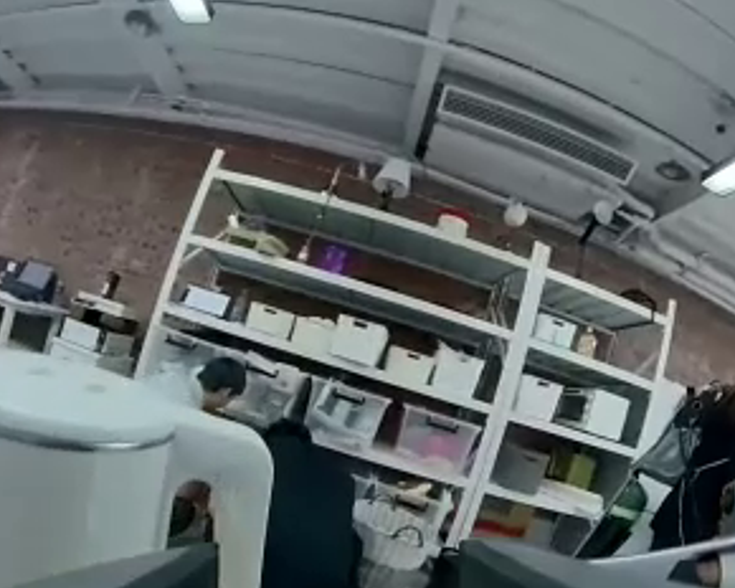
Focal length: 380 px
What distance separates the spot at (619,74) from the camera? Use a full sentence.
The distance from the camera to the spot at (619,74) comes out to 5.9 ft.
Give the pixel coordinates of the electric kettle. Answer "unknown" if you can't see it.
(34,480)
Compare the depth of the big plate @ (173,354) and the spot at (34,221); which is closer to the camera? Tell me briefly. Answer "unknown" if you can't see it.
unknown
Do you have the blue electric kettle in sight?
No
